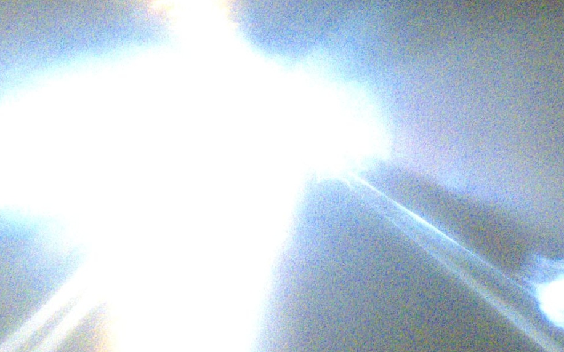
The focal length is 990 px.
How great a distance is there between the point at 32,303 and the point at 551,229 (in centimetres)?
641

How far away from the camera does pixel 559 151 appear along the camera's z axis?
39.2ft

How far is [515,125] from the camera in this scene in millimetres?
14317

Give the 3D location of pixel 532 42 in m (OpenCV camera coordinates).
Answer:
(3.21, -1.63, 12.65)

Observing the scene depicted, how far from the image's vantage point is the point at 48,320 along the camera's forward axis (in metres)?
7.48

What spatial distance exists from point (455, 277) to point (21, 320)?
163 inches

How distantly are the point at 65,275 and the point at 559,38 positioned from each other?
7.21 metres

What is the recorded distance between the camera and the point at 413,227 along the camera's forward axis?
13.5 metres

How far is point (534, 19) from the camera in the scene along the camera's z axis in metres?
13.3

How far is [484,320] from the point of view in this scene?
25.7 feet

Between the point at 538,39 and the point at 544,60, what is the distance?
16.2 inches

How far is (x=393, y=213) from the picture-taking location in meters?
15.0

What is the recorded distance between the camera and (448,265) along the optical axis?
1041 cm

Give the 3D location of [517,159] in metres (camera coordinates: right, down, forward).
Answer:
(3.31, -0.23, 13.96)

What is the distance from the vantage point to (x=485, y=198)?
15435 mm

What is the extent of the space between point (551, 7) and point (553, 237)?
3015 millimetres

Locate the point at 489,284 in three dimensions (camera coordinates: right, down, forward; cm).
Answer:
(189, 94, 911)

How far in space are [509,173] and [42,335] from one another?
880 centimetres
